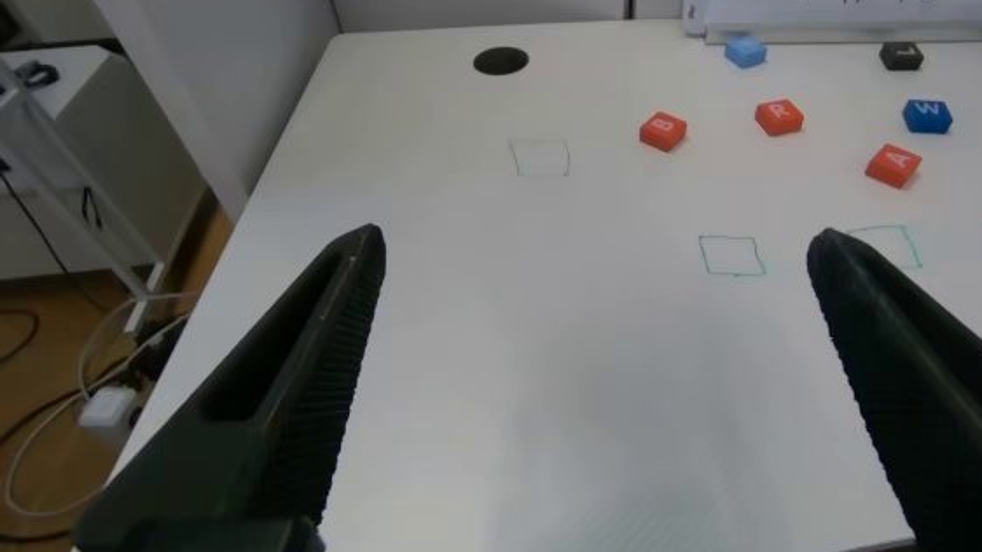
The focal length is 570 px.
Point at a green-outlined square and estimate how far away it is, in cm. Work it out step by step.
Location: (731, 259)
Edge pixels: (703, 256), (759, 256)
Size in the image = 759 − 703 = 56 px
Real size ≈ 4.0 cm
Depth = focal length × real size ÷ size in the image = 570 × 4.0 ÷ 56 = 40.7 cm
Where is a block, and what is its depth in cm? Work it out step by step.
Location: (778, 116)
Edge pixels: (757, 120), (802, 114)
Size in the image = √((802 − 757)² + (120 − 114)²) = 45 px
Real size ≈ 3.8 cm
Depth = focal length × real size ÷ size in the image = 570 × 3.8 ÷ 45 = 48.1 cm
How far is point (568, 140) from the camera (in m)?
0.503
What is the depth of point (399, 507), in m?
0.294
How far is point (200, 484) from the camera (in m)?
0.067
